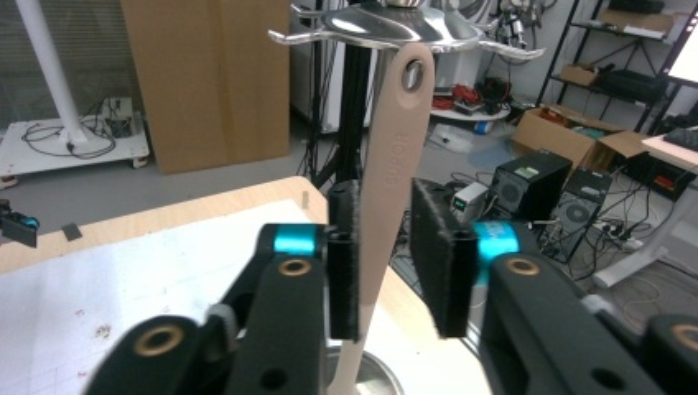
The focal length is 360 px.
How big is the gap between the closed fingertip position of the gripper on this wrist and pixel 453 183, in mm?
2042

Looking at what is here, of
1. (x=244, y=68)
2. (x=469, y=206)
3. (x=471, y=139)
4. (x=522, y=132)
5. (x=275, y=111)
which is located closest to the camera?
(x=469, y=206)

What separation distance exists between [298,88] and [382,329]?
207.5 centimetres

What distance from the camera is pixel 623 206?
1989 millimetres

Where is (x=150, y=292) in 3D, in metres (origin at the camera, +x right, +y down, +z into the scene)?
(-0.281, 0.135, 0.502)

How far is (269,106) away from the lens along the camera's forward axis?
1956 mm

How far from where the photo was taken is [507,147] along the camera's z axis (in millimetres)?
2572

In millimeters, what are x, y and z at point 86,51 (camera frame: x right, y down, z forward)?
(-1507, -830, 2032)

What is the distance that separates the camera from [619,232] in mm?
1727

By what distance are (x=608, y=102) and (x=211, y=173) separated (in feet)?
8.741

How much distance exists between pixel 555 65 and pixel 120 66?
300.3 centimetres

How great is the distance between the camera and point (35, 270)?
0.518 metres

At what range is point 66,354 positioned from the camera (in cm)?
41.8

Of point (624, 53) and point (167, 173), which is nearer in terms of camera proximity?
point (167, 173)

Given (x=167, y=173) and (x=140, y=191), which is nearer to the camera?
(x=140, y=191)

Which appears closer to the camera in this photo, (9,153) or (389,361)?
(389,361)

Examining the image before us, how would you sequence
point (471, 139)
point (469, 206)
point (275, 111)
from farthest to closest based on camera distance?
point (471, 139)
point (275, 111)
point (469, 206)

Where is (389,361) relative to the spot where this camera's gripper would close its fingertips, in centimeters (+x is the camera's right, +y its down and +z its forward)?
(4.1, 19.9, 33.2)

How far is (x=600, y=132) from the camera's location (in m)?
2.196

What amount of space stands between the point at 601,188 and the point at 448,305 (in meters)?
1.752

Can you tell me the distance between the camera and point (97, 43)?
2038mm

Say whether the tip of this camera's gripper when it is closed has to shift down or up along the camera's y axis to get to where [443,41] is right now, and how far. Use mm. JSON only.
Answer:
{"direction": "up", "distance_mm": 72}

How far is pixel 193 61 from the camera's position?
5.476 feet

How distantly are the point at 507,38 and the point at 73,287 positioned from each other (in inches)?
111.47

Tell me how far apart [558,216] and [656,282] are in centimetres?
51.0

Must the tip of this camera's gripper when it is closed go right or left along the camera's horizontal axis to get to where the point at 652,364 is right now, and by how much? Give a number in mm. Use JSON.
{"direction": "right", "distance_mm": 37}

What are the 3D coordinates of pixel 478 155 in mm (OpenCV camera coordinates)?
(869, -278, 2418)
